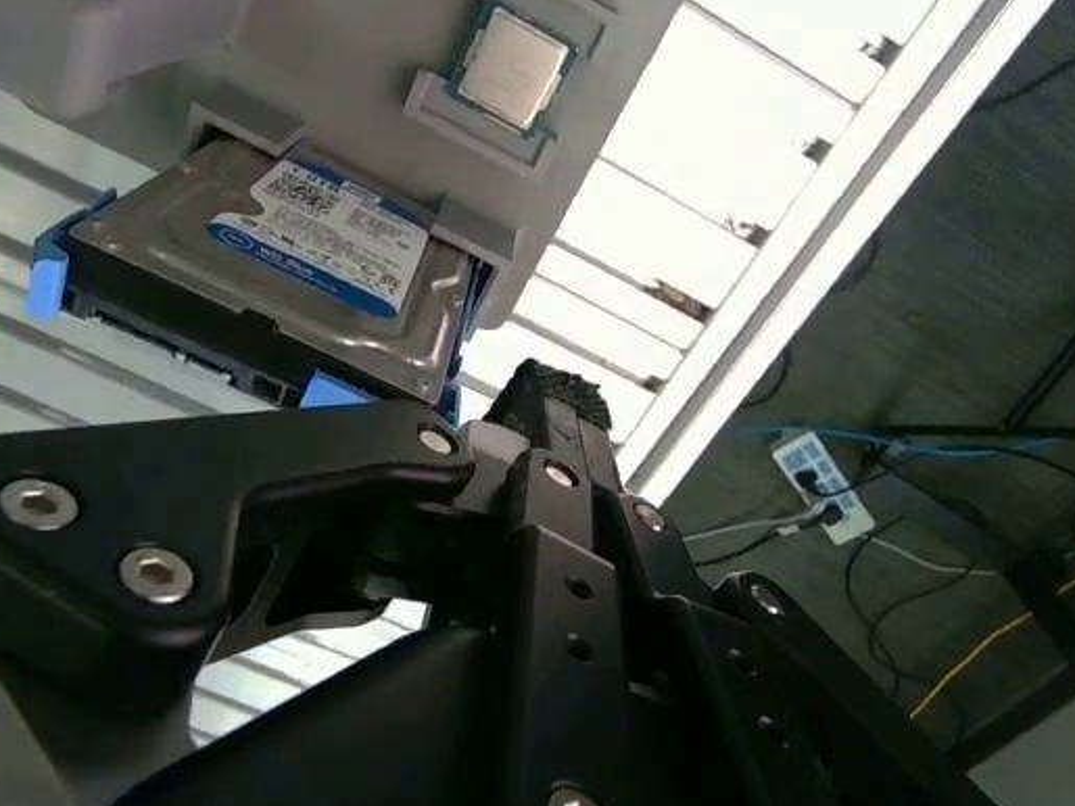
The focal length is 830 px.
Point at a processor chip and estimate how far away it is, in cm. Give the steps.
Location: (516, 61)
Endpoints: (486, 111), (536, 27)
Span in the image = √((536 - 486)² + (111 - 27)²) = 98 px
Actual span ≈ 3.3 cm
Depth = focal length · actual span / span in the image = 830 · 3.3 / 98 = 27.9 cm
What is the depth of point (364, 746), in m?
0.07
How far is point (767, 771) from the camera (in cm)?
7.6
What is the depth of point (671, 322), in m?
0.37
